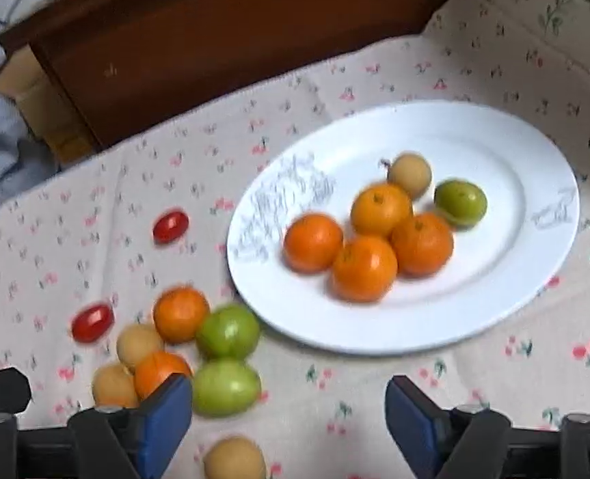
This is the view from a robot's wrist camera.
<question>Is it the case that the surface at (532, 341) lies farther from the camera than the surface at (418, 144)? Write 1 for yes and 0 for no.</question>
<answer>0</answer>
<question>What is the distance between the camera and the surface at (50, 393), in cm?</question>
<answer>around 28.2cm</answer>
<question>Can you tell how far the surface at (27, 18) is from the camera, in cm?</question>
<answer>around 42.0cm</answer>
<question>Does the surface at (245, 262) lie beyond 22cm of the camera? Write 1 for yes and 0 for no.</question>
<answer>1</answer>
